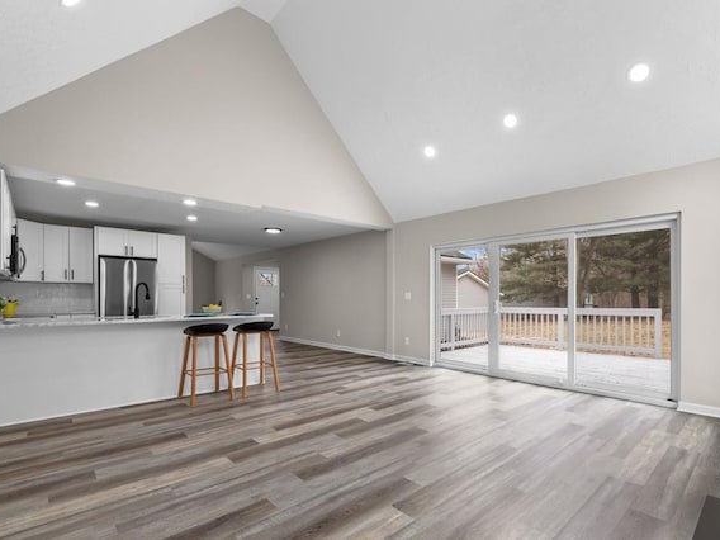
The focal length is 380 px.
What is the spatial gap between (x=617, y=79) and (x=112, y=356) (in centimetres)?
567

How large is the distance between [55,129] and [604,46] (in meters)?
4.86

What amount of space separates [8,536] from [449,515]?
226 cm

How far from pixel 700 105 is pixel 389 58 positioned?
119 inches

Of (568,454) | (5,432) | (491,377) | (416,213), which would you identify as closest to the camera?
(568,454)

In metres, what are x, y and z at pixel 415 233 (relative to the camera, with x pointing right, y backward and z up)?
(0.95, -6.47, 0.61)

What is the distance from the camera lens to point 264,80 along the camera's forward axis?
473 cm

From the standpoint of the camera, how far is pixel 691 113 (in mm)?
3386

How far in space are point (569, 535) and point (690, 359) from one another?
9.60 feet

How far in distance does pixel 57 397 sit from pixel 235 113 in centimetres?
350

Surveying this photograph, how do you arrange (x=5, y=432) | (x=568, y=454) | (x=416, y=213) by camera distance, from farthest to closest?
(x=416, y=213) → (x=5, y=432) → (x=568, y=454)

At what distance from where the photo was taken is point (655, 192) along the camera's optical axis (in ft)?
13.0

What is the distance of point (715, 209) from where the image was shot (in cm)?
360

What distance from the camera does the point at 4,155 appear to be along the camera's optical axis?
10.8 ft

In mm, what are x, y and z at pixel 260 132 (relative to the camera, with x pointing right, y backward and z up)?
(-1228, -4779, 1706)

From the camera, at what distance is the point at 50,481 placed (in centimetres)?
254

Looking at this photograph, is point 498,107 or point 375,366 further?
point 375,366

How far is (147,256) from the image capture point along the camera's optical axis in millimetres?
6476

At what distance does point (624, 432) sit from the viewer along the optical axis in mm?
3237

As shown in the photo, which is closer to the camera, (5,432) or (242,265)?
(5,432)

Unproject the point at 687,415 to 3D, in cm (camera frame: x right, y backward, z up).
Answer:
(322, -365, -142)

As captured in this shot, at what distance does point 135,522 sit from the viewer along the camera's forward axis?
207cm

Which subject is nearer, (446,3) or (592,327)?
(446,3)
